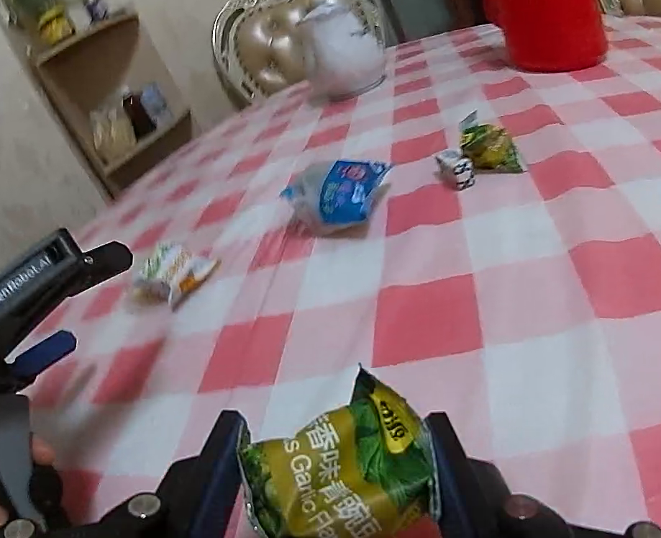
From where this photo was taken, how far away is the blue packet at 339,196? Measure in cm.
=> Depth: 29 centimeters.
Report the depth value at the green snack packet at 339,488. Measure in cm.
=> Estimated at 10 centimeters.
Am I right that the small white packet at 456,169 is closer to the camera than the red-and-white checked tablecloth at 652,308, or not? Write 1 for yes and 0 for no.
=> 0
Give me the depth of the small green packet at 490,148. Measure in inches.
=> The small green packet at 490,148 sits about 11 inches away.
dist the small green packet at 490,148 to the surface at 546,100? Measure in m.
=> It's about 0.15 meters.
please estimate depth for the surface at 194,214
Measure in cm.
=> Roughly 49 centimeters.
